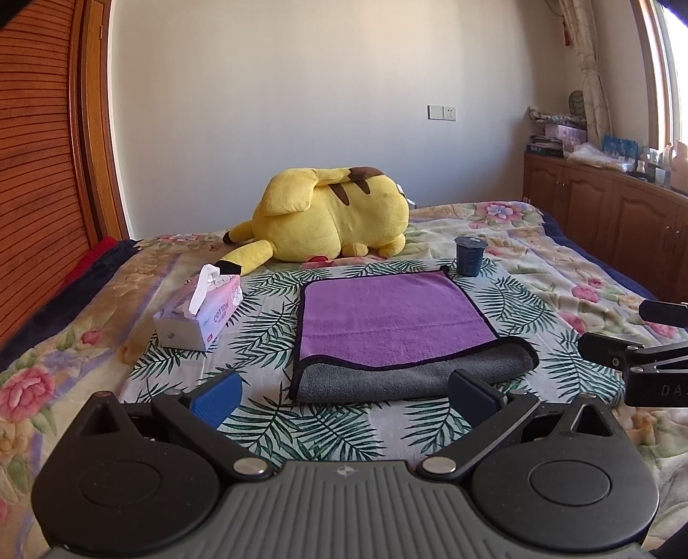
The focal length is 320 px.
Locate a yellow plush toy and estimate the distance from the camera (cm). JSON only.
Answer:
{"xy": [335, 215], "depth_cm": 72.8}

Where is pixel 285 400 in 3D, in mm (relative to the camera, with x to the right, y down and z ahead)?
(-69, 115, 340)

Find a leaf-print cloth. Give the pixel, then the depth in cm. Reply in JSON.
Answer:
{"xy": [266, 327], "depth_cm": 47.6}

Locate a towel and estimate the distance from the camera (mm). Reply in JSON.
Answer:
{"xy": [387, 318], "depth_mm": 473}

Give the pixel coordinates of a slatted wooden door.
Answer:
(38, 172)

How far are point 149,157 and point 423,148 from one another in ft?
5.101

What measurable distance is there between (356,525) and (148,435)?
76 millimetres

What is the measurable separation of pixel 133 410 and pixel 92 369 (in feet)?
1.490

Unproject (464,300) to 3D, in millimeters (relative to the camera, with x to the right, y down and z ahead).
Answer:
(196, 4, 514)

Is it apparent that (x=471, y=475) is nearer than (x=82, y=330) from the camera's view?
Yes

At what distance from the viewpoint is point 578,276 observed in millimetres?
630

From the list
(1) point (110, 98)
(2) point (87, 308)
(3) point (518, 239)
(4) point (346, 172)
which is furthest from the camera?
(1) point (110, 98)

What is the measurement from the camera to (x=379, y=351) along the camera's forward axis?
0.408 m

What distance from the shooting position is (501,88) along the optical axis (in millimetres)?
1436

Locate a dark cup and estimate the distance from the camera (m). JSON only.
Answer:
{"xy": [471, 256], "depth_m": 0.582}

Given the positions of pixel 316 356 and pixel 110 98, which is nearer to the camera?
pixel 316 356

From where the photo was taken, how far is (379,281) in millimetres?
590

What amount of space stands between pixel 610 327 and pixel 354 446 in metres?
0.512

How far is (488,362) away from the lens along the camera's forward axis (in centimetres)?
34.4

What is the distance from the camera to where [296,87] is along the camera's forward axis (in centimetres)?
138.5

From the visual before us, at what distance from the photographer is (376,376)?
34.7 centimetres

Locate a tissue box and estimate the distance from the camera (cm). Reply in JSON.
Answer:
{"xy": [200, 311], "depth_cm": 41.2}

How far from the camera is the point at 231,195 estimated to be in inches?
64.03
